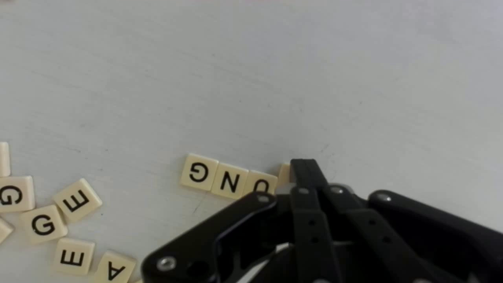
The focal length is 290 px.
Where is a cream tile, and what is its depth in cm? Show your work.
Pixel: (77, 201)
Opposite edges: (62, 210), (93, 190)
Span in pixels = sqrt((93 - 62)^2 + (210 - 190)^2) = 37 px
Real span: about 2.0 cm
Distance = focal length * real span / span in pixels = 290 * 2.0 / 37 = 15.7 cm
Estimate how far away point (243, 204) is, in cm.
11.7
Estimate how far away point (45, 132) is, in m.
0.158
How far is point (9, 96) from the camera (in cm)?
15.4
